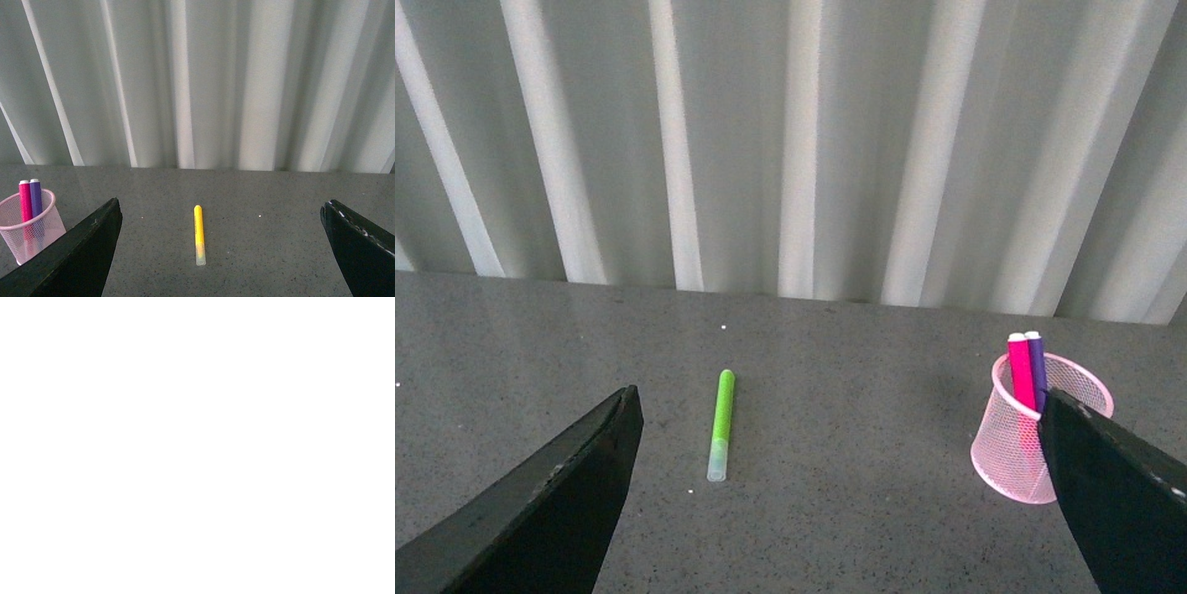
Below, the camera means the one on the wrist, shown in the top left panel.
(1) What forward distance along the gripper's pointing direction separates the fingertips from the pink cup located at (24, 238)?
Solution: 176 mm ahead.
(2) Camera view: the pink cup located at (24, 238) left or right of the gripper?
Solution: Should be left.
